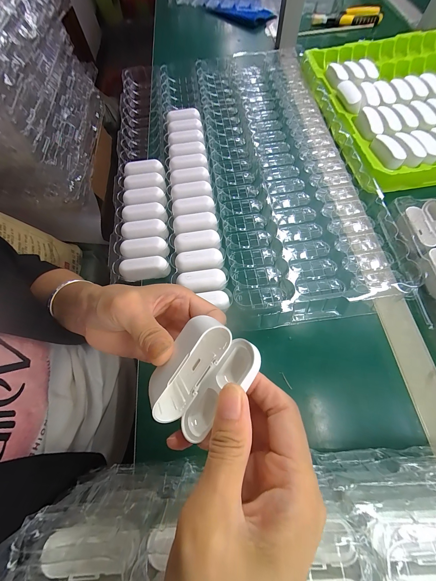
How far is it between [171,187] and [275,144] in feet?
0.698

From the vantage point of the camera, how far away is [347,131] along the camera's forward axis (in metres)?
0.387

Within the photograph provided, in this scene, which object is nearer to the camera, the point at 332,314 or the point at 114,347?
the point at 114,347

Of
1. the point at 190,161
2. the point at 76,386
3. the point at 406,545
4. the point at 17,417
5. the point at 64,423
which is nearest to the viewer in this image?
the point at 406,545

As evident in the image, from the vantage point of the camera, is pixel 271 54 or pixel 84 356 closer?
pixel 84 356

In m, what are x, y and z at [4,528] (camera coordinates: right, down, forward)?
(-0.139, 0.154, 0.147)

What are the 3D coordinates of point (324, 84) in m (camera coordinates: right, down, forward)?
(0.206, -0.401, 0.435)

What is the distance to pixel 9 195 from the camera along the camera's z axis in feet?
2.535

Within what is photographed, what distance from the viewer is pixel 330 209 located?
341mm

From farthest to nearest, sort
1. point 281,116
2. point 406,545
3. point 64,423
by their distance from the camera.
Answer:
1. point 281,116
2. point 64,423
3. point 406,545

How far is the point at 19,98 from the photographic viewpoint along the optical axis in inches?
22.71

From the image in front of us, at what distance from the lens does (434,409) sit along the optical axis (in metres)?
0.237

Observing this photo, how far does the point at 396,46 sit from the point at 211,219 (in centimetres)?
60.7

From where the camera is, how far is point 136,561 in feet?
0.506

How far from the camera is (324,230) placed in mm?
330

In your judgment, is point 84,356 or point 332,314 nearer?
point 332,314

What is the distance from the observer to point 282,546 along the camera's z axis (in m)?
0.085

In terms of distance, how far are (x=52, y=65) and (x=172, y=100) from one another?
57.3 cm

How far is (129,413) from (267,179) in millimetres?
438

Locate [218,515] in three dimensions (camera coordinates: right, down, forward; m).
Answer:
(0.000, 0.086, 0.087)

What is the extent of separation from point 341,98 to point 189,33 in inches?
21.71

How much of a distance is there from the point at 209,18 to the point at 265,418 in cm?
104.8

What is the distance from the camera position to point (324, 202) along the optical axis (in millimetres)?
347
